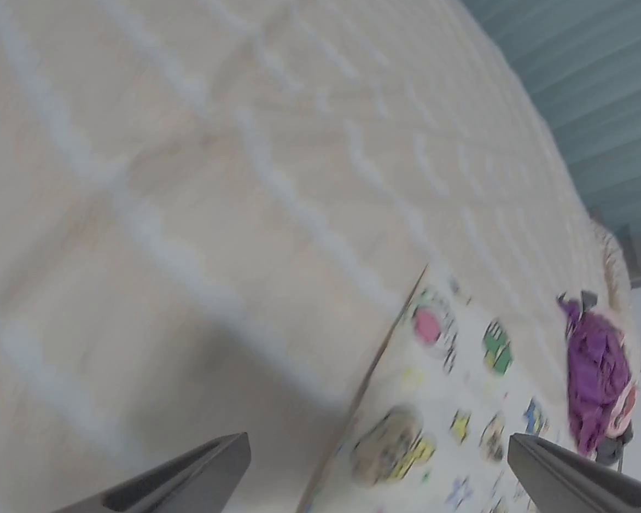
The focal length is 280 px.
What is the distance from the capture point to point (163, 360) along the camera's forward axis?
0.116m

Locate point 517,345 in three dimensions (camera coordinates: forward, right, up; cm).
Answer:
(26.5, 22.5, -9.8)

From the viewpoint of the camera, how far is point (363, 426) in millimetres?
126

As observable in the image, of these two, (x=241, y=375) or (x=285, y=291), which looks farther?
(x=285, y=291)

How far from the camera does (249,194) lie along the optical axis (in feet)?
0.535

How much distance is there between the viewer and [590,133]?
0.920 metres

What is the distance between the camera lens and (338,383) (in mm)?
151

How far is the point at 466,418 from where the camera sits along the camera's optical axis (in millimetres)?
151

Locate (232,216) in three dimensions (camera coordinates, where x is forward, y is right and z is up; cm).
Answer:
(15.5, -4.7, 2.2)

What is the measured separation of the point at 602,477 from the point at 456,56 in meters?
0.640

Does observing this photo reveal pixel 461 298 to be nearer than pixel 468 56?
Yes

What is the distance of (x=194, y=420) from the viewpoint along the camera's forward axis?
0.112 metres

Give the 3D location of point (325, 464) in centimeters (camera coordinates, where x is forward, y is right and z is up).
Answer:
(12.8, -0.1, -11.0)

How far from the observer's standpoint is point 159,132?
0.147 meters

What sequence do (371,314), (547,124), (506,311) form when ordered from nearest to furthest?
1. (371,314)
2. (506,311)
3. (547,124)

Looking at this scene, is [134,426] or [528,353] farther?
[528,353]

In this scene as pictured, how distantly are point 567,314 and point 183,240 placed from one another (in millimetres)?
598

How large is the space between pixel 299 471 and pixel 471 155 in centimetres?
38.8

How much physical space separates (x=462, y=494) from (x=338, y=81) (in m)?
0.339

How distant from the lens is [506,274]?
297 millimetres

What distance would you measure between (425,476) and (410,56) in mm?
454

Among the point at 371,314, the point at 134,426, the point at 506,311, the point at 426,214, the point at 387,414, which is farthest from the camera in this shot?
the point at 506,311

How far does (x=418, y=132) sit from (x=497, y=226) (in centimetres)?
15.8
